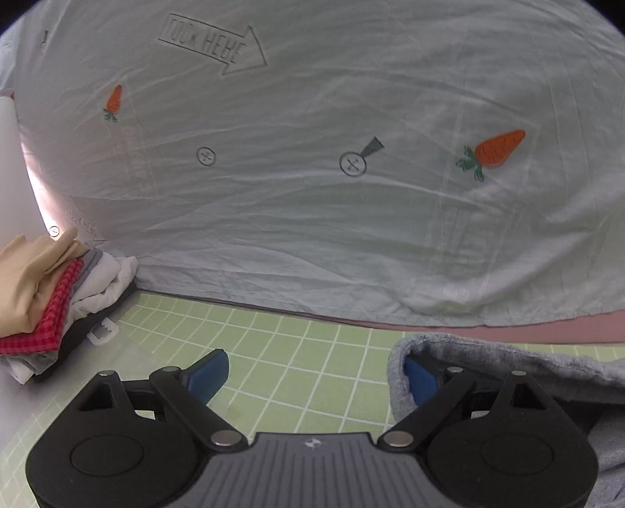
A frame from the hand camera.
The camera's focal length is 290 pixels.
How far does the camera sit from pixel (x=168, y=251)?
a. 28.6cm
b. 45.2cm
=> b
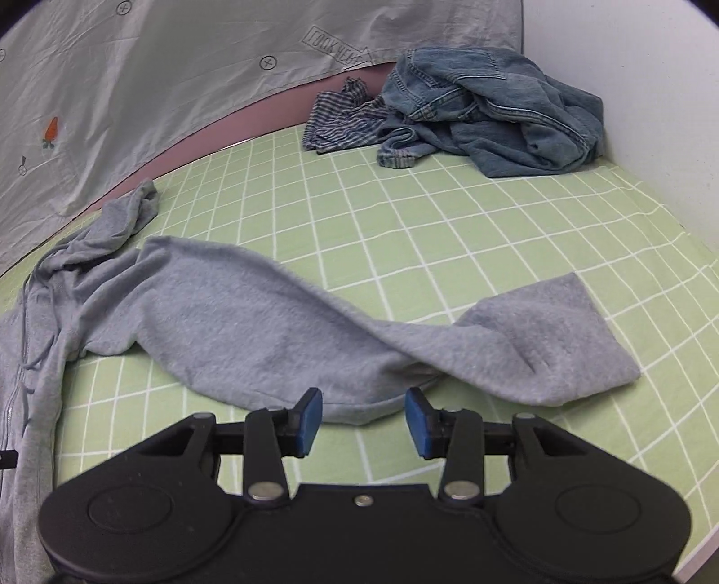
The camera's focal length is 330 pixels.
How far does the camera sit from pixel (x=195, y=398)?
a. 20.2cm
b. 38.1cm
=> a
